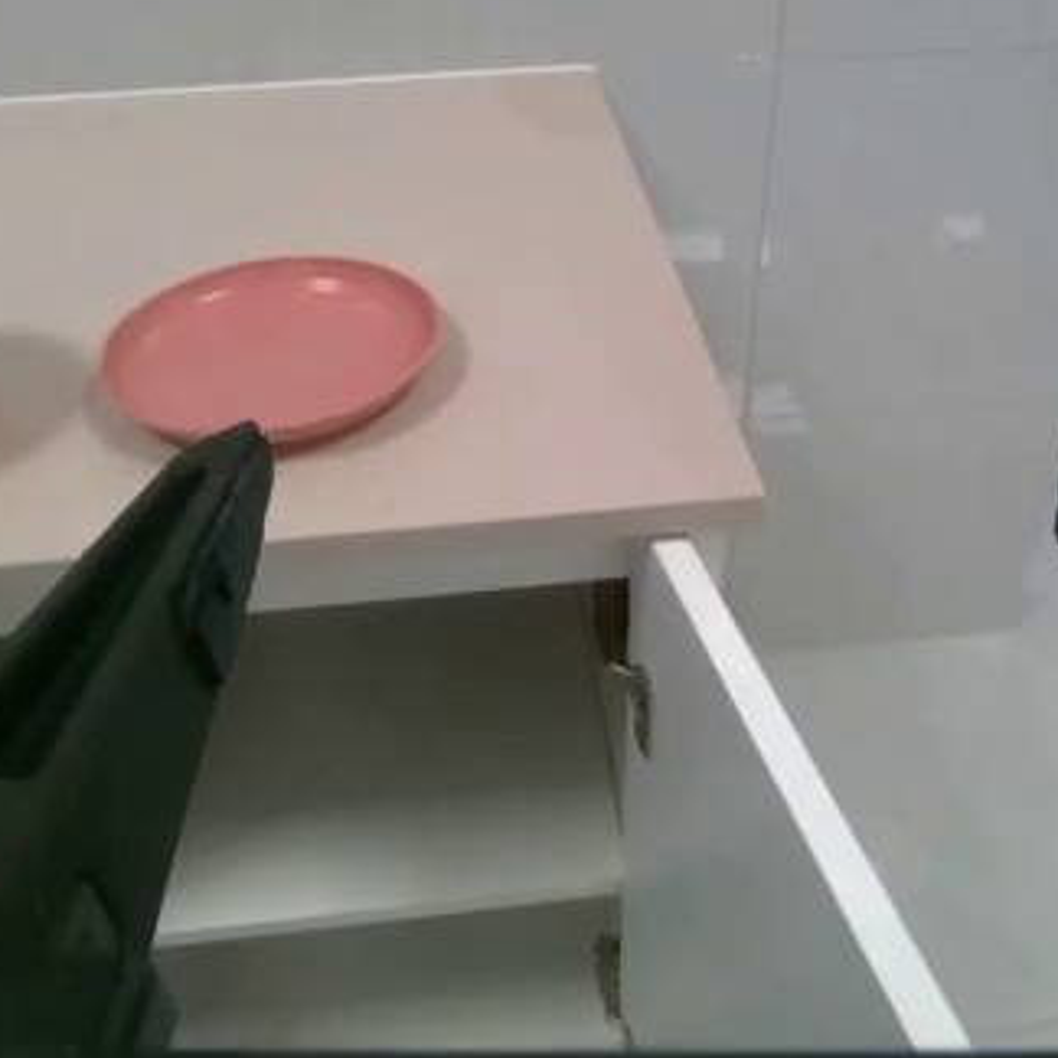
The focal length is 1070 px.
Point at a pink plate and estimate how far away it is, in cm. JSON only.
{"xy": [288, 341], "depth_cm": 55.5}
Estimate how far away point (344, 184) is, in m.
0.707
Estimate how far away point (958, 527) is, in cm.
132.8
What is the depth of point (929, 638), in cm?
129.4
